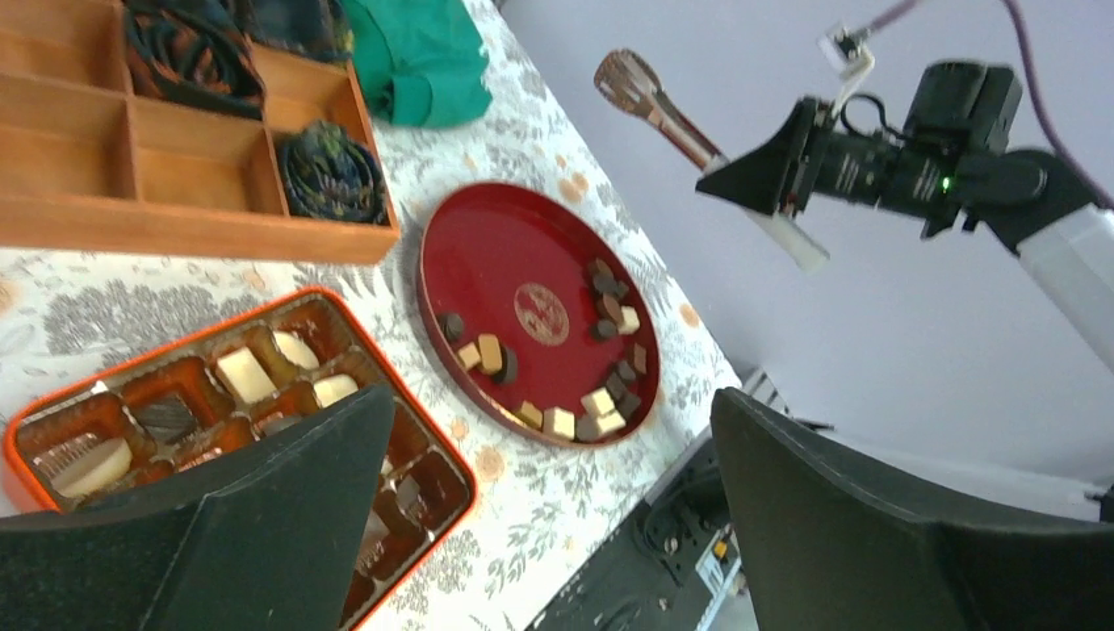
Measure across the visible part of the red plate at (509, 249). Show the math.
True size ≈ 29.3 cm
Opposite edges: (434, 216), (641, 423)
Apparent size = sqrt((641 - 434)^2 + (423 - 216)^2) = 293 px
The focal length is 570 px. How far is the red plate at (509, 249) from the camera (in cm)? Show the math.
Depth = focal length * true size / apparent size = 570 * 29.3 / 293 = 57.0 cm
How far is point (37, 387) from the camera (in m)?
0.30
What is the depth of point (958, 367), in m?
0.72
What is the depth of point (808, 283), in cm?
79.0
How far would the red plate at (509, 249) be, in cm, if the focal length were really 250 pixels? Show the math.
Depth = focal length * true size / apparent size = 250 * 29.3 / 293 = 25.0 cm
